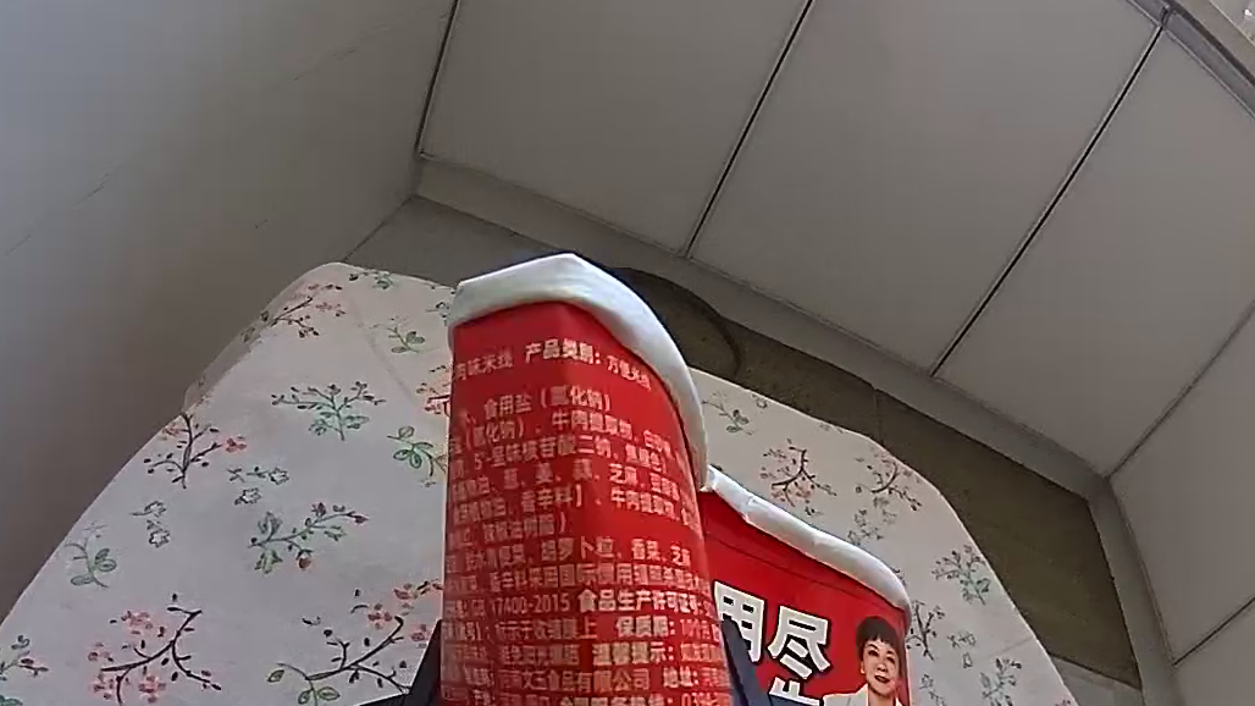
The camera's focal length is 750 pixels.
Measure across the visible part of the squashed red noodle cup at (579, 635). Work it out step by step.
Real size ≈ 3.5 cm
Endpoints: (438, 643), (720, 629)
Size in the image = √((720 − 438)² + (643 − 629)²) = 282 px
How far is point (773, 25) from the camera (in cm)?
74.3
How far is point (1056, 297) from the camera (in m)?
0.874
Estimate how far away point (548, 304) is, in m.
0.094
